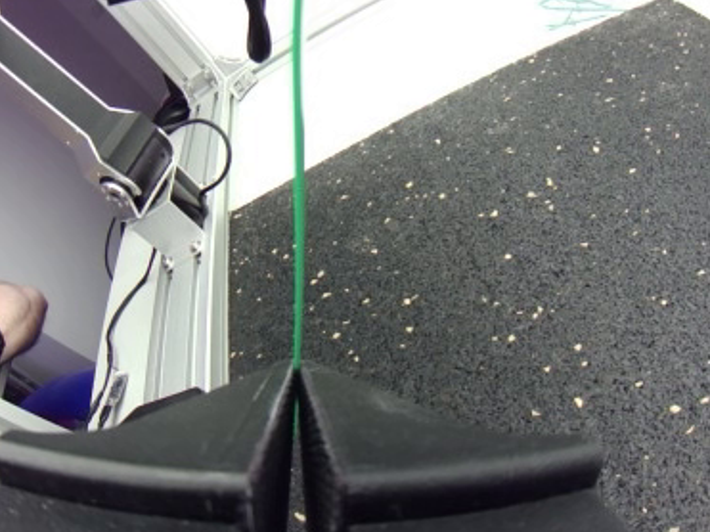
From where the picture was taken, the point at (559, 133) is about 31.8cm away.
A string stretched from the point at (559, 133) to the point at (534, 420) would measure 22.6cm.
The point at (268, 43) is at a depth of 17.5cm.
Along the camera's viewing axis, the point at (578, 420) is 20.7cm out.
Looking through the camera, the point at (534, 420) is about 21.9cm away.
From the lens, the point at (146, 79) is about 242.1cm away.
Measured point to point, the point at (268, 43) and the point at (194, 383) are 25.9cm apart.
